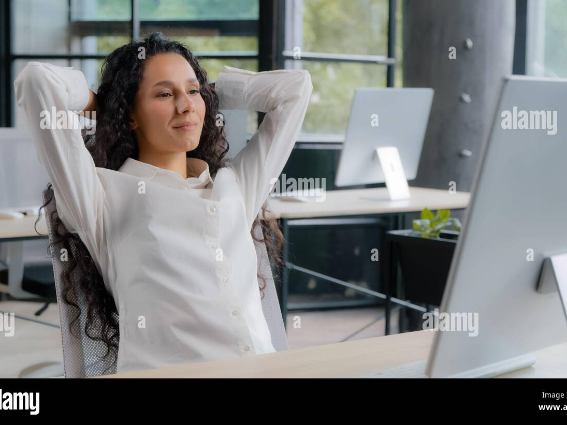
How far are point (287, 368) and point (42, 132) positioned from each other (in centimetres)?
62

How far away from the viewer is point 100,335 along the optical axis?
4.69 feet

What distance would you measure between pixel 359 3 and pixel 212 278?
3368mm

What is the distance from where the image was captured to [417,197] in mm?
3693

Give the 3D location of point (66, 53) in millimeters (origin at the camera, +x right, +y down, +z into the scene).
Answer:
(-1332, -979, 4523)

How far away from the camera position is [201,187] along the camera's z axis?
159cm

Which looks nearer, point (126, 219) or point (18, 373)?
point (126, 219)

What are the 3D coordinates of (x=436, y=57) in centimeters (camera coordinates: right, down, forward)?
(84, -86, 402)

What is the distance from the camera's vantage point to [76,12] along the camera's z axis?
450 centimetres

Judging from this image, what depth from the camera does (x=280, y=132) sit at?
170cm

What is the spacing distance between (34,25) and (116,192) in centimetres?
353

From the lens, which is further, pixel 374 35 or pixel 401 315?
pixel 374 35

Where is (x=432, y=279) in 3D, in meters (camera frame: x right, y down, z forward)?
(0.62, 0.28, 3.01)

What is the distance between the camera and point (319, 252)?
4.56 m

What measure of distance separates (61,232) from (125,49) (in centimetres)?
43

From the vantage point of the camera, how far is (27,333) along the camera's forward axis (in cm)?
407

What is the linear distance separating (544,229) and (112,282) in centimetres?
85

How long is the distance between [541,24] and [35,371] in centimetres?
342

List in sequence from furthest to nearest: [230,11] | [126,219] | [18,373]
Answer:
[230,11], [18,373], [126,219]

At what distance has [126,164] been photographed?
1.54 metres

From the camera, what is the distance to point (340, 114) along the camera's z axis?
457cm
